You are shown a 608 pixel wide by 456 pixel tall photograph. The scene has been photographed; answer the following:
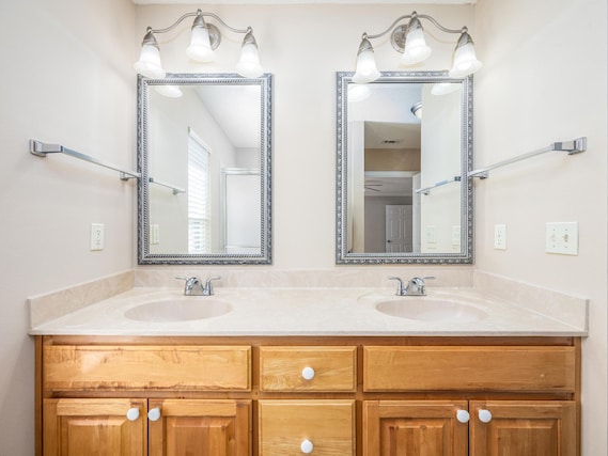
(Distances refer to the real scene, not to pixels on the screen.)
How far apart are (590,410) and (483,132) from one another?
3.67 ft

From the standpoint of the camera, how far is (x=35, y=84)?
3.13 feet

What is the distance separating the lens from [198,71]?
1.49m

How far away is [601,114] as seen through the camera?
0.84 meters

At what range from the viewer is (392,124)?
4.89ft

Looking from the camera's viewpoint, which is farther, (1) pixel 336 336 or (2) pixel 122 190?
(2) pixel 122 190

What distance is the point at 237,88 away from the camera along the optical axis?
1484 millimetres

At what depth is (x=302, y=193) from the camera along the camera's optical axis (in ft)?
4.88

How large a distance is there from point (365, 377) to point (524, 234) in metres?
0.81

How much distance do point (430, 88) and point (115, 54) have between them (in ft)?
4.82

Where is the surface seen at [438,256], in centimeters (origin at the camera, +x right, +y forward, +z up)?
(66, 148, -14)

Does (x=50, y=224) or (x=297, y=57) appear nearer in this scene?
(x=50, y=224)

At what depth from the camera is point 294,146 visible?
1.48 m

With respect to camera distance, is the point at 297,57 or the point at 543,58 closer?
the point at 543,58

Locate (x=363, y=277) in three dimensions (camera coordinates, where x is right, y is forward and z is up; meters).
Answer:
(0.29, 1.48, -0.24)

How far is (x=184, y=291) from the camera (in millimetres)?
1447

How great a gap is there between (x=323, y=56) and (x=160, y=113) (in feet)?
2.79

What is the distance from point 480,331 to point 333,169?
0.91m

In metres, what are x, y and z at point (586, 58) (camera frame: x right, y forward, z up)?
(0.83, 0.89, 0.50)

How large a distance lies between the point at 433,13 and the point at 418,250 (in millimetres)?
1162

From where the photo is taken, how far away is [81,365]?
0.94 meters
